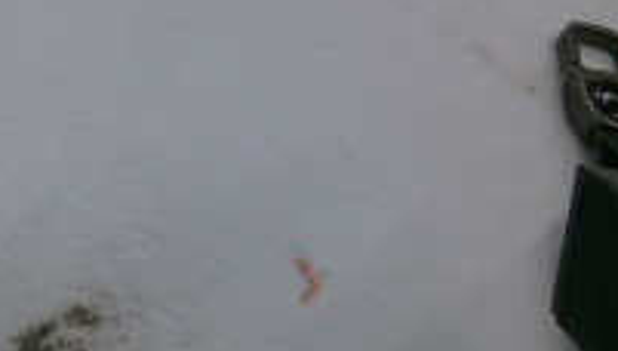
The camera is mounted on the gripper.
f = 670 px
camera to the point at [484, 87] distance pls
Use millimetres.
194 millimetres

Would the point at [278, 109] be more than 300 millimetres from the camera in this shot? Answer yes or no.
no

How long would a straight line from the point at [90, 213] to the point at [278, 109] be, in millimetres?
56 millimetres

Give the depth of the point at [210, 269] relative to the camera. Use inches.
5.7 inches

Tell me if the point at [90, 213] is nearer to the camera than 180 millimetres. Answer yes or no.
yes

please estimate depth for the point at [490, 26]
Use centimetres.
20.9 centimetres

